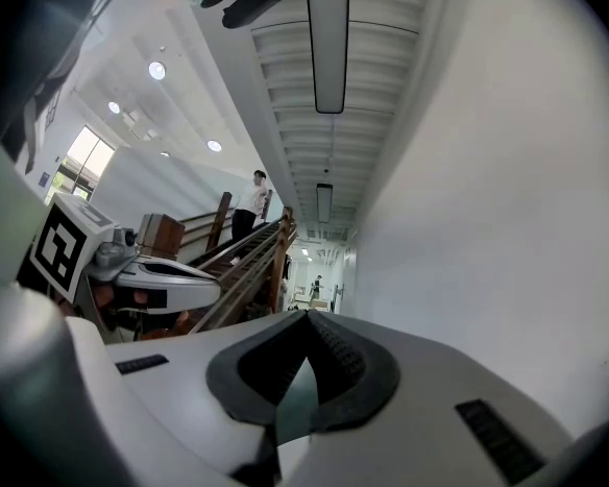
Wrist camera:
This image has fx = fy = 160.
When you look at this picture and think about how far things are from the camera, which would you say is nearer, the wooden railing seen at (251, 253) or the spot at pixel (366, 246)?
wooden railing seen at (251, 253)
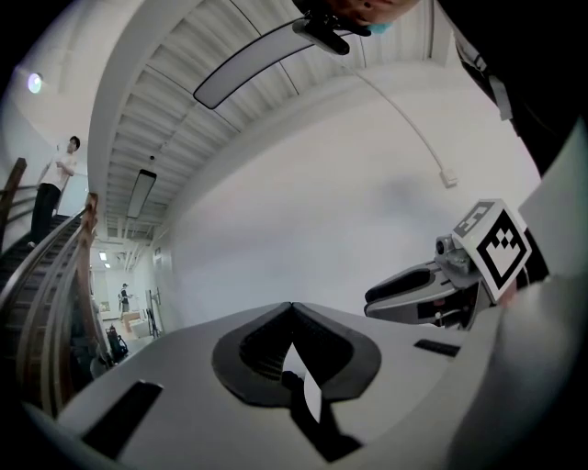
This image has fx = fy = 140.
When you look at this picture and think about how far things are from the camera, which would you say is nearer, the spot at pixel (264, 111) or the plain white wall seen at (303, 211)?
plain white wall seen at (303, 211)
